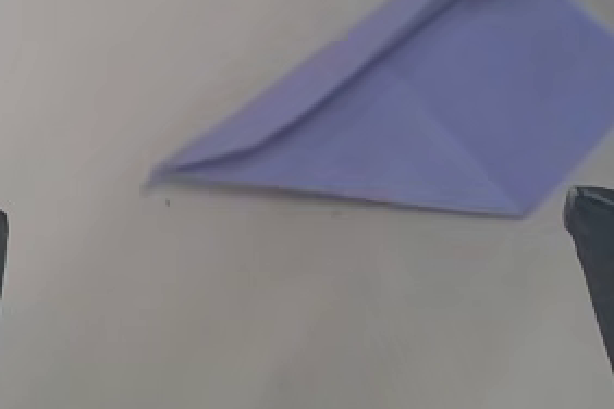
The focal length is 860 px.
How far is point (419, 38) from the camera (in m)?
0.261
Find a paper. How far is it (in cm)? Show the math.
Location: (462, 101)
Edges: (374, 10), (521, 213)
Apparent size = √((521 − 374)² + (213 − 10)²) = 251 px
True size ≈ 7.4 cm
Distance from the camera = focal length × true size ÷ apparent size = 860 × 7.4 ÷ 251 = 25.4 cm
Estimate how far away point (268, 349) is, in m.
0.211
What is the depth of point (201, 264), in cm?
22.2
